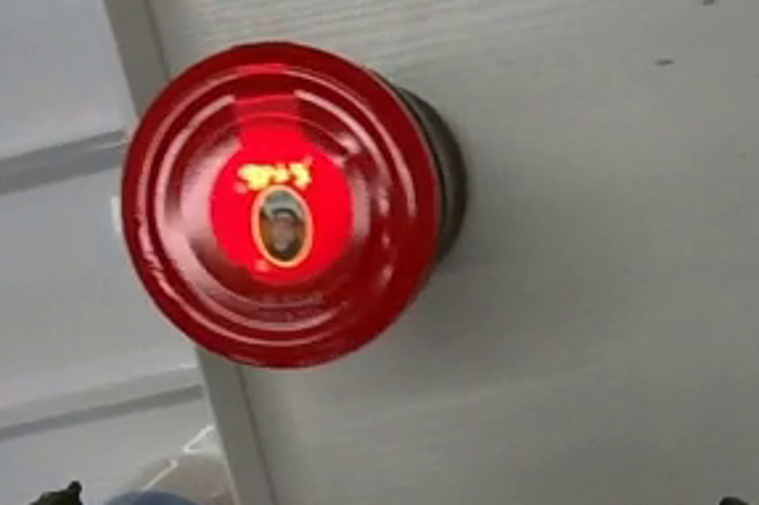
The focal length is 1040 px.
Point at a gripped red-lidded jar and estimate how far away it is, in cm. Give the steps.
Pixel: (294, 189)
Edges: (146, 113), (414, 292)
Apparent span = sqrt((414 - 146)**2 + (292 - 113)**2) = 322 px
Actual span ~ 6.5 cm
Distance from the camera = focal length * actual span / apparent span = 1040 * 6.5 / 322 = 21.0 cm
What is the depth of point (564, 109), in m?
0.329
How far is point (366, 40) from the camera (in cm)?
32.9
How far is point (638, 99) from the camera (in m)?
0.327
